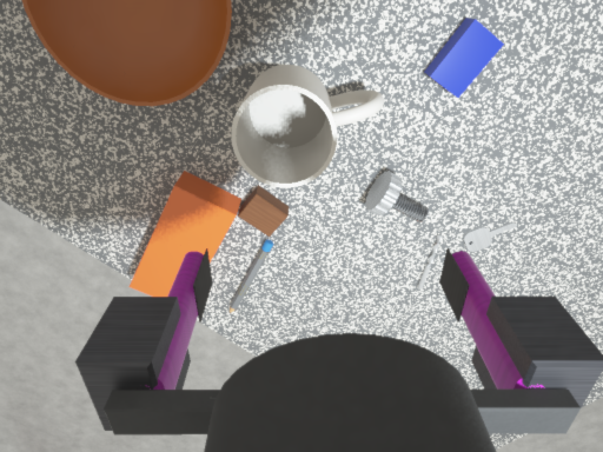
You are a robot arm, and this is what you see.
The block at (264, 211) and the key at (483, 236) sit about 0.212 metres from each other.
The box at (184, 231) appears at a camera distance of 0.351 metres.
The distance from the camera to the block at (264, 211) comes out to 0.356 metres.
The real-world distance between the box at (184, 231) and the pencil at (251, 274) is approximately 0.088 metres.
Measured point to point, the mug at (293, 125) and the bolt at (389, 195) are 0.098 metres apart.
Of the mug at (293, 125) and the point at (0, 420), the shallower in depth is the mug at (293, 125).
